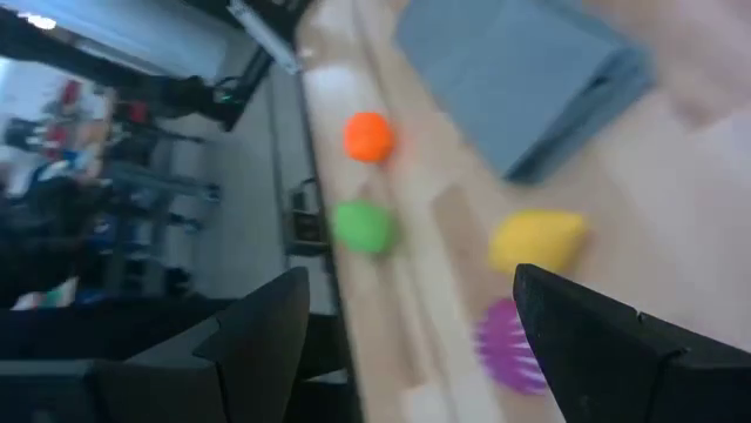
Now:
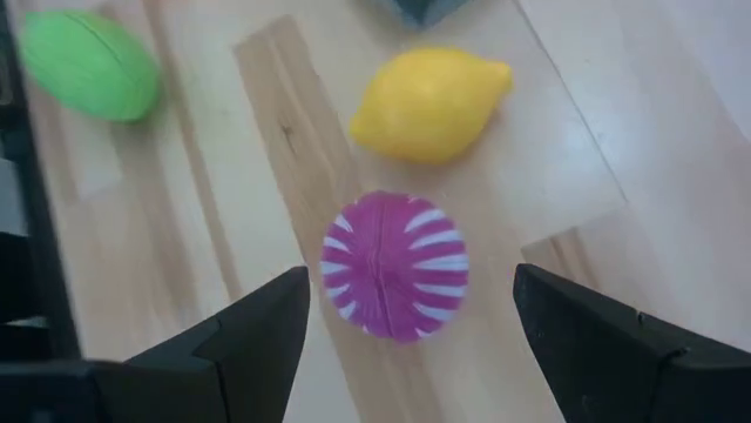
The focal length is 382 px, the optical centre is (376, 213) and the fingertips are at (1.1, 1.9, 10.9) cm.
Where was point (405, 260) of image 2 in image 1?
[509, 342]
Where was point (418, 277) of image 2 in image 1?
[520, 353]
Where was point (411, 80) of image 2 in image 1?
[514, 234]
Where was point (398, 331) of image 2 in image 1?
[519, 388]
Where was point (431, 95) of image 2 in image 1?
[525, 244]
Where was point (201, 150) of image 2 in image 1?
[416, 269]
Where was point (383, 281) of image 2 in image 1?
[505, 355]
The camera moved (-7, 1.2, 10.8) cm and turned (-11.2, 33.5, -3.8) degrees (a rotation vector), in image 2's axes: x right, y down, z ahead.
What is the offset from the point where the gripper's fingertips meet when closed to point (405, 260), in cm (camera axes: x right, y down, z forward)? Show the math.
In image 1: (509, 342)
Lens distortion: small
Without the rotation = (509, 342) rotated by (11.2, -33.5, 3.8) degrees = (271, 260)
Parallax in x = 271 - 405 = -134 px
Pixels from centre = 271 - 376 = -105 px
Depth = (focal length × move right - pixels from centre × move ahead) / parallax = (382 × (-7) - (-105) × 10.8) / (-134) = (-2674 - (-1134)) / (-134) = -1540 / (-134) = 11.5 cm
Right of the camera = (x - centre x) × depth / focal length = (405 - 376) × 11.5 / 382 = 0.9 cm
Down from the camera = (y - centre y) × depth / focal length = (260 - 213) × 11.5 / 382 = 1.4 cm
Offset = (right, down, depth) - fingertips = (0.9, 1.4, 11.5) - (1.1, 1.9, 10.9) = (-0.2, -0.5, 0.6) cm
Between the fingers? maybe
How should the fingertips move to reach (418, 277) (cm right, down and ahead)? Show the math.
In image 1: (520, 353)
Lens distortion: small
Without the rotation = (520, 353) rotated by (11.2, -33.5, 3.8) degrees = (281, 269)
Parallax in x = 281 - 418 = -137 px
Pixels from centre = 281 - 376 = -95 px
Depth = (focal length × move right - pixels from centre × move ahead) / parallax = (382 × (-7) - (-95) × 10.8) / (-137) = (-2674 - (-1026)) / (-137) = -1648 / (-137) = 12.0 cm
Right of the camera = (x - centre x) × depth / focal length = (418 - 376) × 12.0 / 382 = 1.3 cm
Down from the camera = (y - centre y) × depth / focal length = (277 - 213) × 12.0 / 382 = 2.0 cm
Offset = (right, down, depth) - fingertips = (1.3, 2.0, 12.0) - (1.1, 1.9, 10.9) = (0.2, 0.1, 1.1) cm
Between the fingers? maybe
